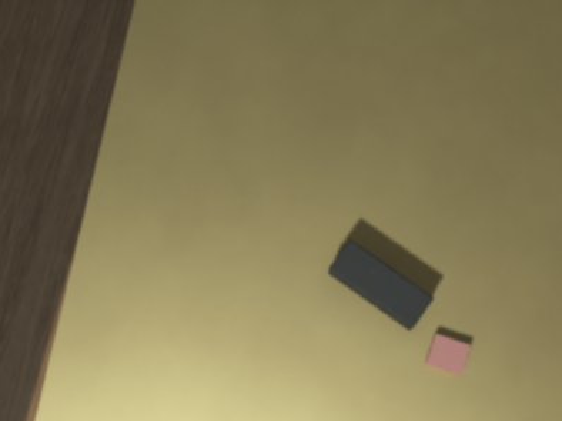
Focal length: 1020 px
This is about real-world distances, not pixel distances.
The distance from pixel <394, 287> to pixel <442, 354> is 4.8cm.
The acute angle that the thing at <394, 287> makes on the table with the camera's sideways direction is 36 deg.
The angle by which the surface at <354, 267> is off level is 0 deg.
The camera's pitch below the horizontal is 79 deg.
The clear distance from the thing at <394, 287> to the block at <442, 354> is 1.2cm.
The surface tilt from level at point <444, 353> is 0 deg.
